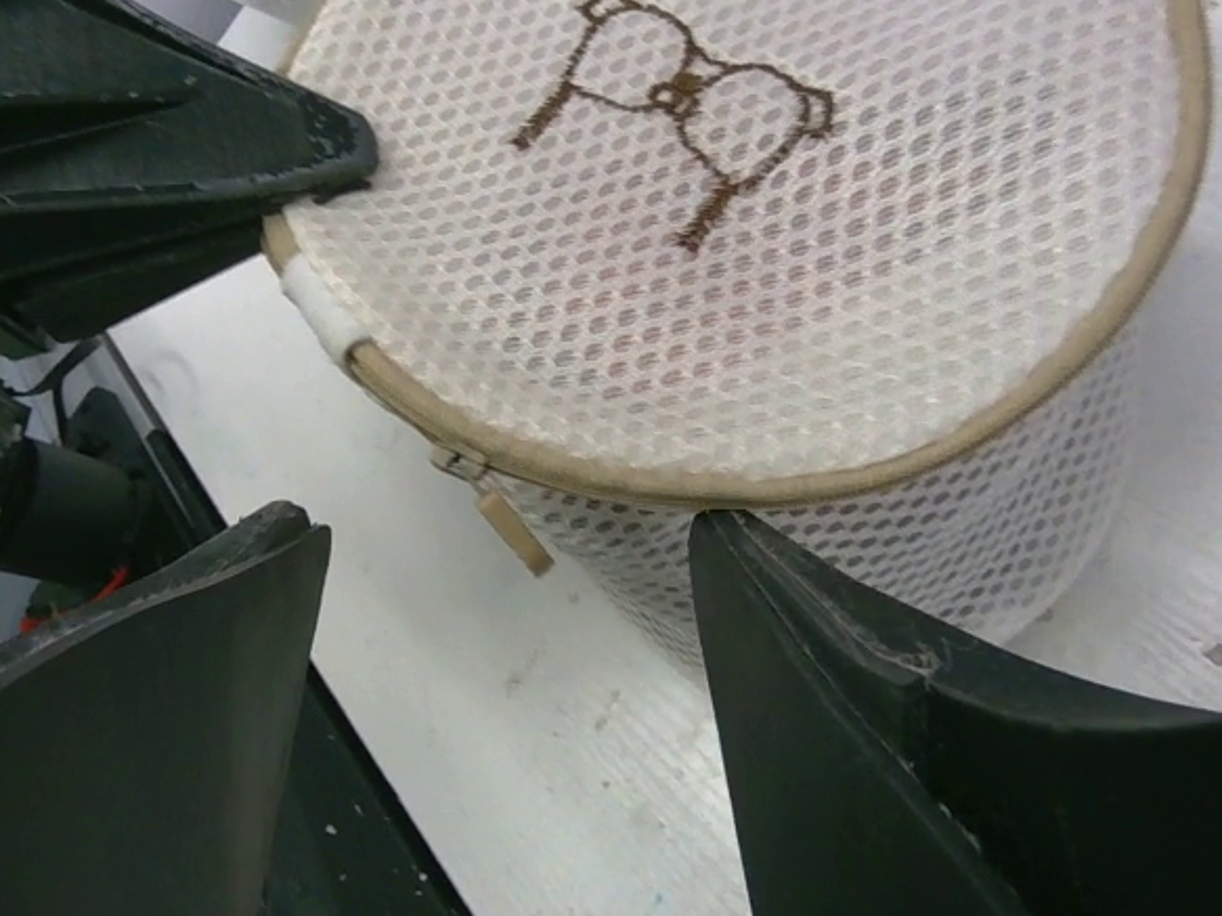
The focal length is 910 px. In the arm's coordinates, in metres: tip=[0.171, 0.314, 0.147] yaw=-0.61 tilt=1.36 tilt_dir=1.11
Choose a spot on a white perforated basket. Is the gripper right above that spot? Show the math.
White perforated basket: at (740, 256)
Spot straight below the gripper: (553, 546)
Offset right in the image ≈ 0.042 m
Offset up in the image ≈ 0.041 m
Image right, in the arm's axes = (cos(yaw), sin(yaw)) = (cos(-0.61), sin(-0.61)) = (0.820, -0.573)
Image up, in the arm's axes = (-sin(yaw), cos(yaw)) = (0.573, 0.820)
Move = offset right × image right + offset up × image up = 0.042 × (0.820, -0.573) + 0.041 × (0.573, 0.820) = (0.058, 0.010) m
New position = tip + move = (0.171, 0.314) + (0.058, 0.010) = (0.229, 0.324) m
Length of the move = √(0.058² + 0.010²) = 0.059 m
Lined up (within 0.02 m)? 0.059 ≥ 0.02, so no
